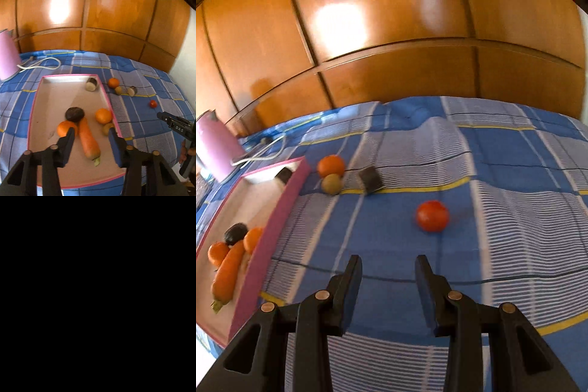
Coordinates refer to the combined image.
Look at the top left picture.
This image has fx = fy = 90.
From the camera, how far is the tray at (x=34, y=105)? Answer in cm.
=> About 18.8 cm
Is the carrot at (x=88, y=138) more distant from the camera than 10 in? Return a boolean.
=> False
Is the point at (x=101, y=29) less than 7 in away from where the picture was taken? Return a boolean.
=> False
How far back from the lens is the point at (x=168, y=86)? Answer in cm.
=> About 44.2 cm
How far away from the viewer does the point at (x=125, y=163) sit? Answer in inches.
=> About 2.4 in
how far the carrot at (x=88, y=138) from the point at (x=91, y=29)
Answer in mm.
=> About 490 mm
